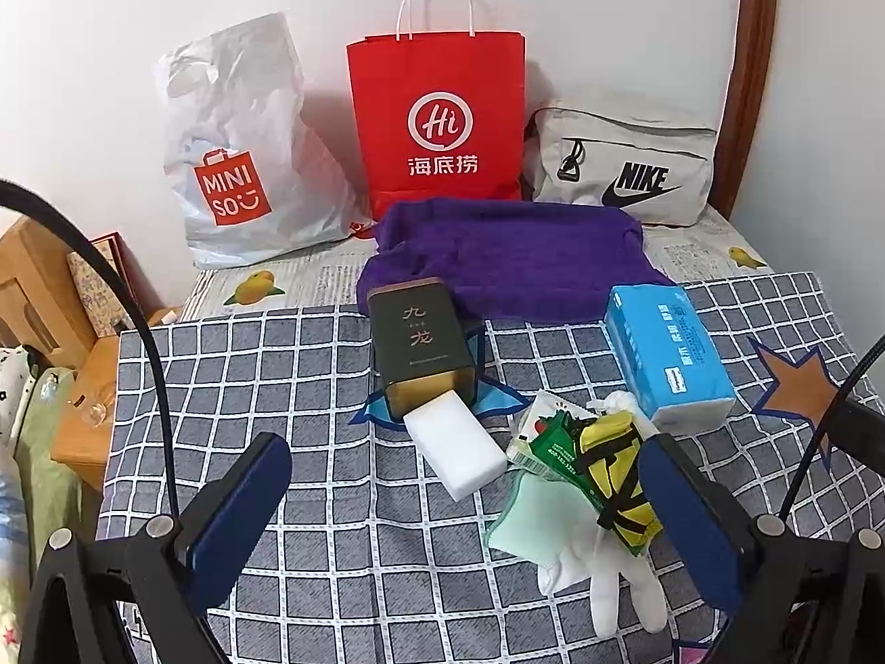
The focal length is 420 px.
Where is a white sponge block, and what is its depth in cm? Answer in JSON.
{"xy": [448, 435], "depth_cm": 32.0}
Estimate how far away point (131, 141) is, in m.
0.51
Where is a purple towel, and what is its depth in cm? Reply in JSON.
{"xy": [527, 261], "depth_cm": 53.0}
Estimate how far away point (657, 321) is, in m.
0.38
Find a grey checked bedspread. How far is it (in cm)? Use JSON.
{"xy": [373, 606], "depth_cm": 23.9}
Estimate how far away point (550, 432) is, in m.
0.30
